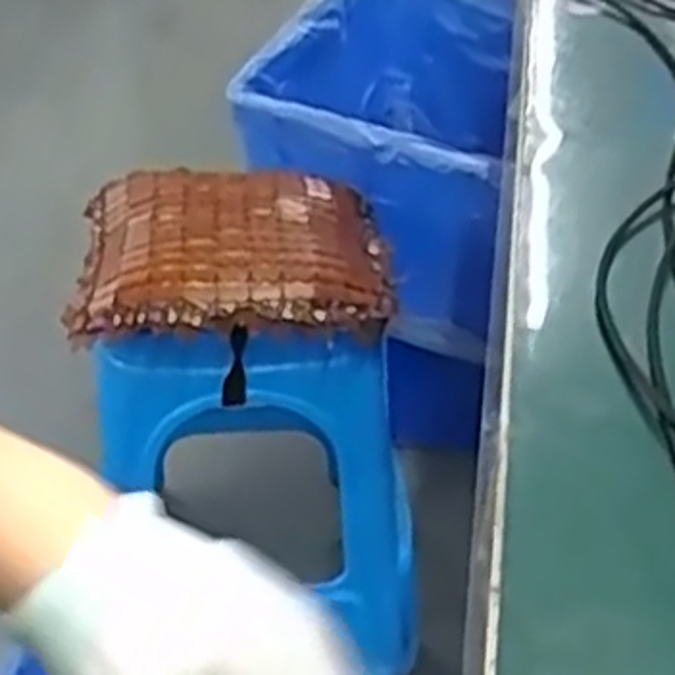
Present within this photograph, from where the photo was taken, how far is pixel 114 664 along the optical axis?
0.314 meters

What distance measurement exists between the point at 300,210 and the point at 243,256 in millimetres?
102

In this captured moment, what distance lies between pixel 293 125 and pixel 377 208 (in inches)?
4.94

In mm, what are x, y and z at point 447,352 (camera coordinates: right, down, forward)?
(123, 18, 1356)

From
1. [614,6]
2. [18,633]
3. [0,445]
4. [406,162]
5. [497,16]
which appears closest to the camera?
[18,633]

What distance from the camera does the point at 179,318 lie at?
102.1cm

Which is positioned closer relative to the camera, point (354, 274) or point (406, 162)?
point (354, 274)

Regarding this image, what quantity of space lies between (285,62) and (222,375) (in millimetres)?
443

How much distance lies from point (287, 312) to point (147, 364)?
0.133 metres

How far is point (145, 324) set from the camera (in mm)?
1019

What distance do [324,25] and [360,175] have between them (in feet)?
0.629

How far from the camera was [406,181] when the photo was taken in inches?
48.73

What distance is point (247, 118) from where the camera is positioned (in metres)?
1.284

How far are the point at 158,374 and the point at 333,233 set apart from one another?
0.705ft

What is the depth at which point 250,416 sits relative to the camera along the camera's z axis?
110.7 cm

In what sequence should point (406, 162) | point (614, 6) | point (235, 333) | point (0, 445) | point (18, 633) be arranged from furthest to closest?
1. point (406, 162)
2. point (235, 333)
3. point (614, 6)
4. point (0, 445)
5. point (18, 633)

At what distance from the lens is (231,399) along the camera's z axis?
1.090m

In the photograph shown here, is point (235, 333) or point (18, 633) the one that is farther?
point (235, 333)

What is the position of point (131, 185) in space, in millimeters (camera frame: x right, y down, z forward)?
(-207, -153, 1183)

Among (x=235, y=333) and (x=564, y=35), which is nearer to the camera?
(x=564, y=35)

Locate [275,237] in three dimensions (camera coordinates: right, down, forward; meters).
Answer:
(-0.058, -0.093, 1.102)

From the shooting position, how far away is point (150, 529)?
13.96 inches

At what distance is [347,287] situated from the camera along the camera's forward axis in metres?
1.056
